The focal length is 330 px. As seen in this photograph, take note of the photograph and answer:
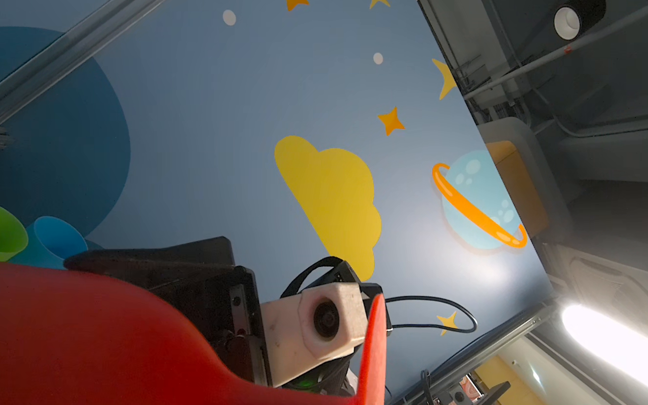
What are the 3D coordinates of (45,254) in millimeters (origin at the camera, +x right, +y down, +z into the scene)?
(-421, 77, 539)

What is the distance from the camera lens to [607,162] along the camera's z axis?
2.266 m

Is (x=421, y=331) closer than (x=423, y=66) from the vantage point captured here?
No

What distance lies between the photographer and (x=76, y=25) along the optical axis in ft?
2.241

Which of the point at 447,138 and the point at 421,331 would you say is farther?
the point at 421,331

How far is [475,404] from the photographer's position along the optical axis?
68.9cm

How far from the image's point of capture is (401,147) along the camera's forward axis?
2.471ft

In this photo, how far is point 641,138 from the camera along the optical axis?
1953 millimetres

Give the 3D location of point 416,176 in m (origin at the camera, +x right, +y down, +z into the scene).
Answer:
(0.218, -0.051, 0.761)

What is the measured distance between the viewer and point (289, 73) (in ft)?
2.394

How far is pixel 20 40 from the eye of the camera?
0.644 meters

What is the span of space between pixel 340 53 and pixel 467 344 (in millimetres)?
730

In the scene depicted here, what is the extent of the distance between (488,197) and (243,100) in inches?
23.42

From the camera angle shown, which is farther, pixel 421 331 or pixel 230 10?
pixel 421 331

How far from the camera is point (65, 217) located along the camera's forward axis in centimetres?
74.8

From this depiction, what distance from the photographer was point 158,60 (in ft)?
2.365

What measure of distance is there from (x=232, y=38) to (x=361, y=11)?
0.267 metres

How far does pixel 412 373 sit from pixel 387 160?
20.50 inches

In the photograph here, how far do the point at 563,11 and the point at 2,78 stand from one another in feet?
7.017

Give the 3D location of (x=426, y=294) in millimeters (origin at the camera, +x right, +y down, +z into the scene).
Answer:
(259, 221, 792)

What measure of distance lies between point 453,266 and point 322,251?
33.1cm
